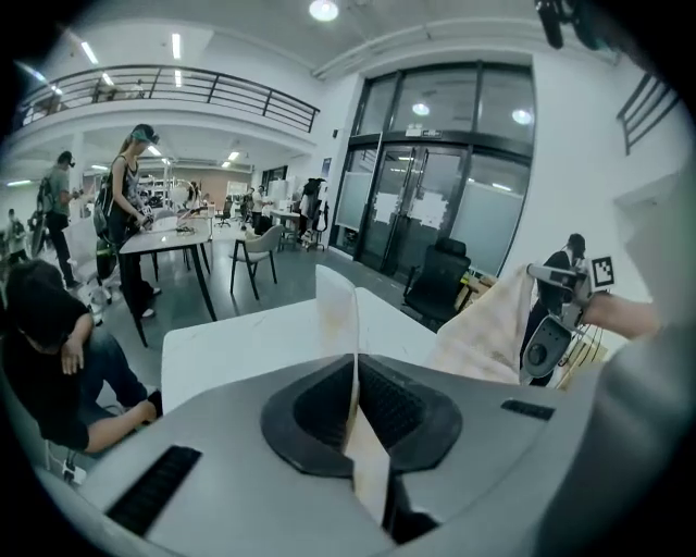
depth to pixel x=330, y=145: 3.4m
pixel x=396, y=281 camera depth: 3.2m
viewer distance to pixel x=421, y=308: 1.4m
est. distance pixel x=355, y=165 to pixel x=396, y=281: 2.9m
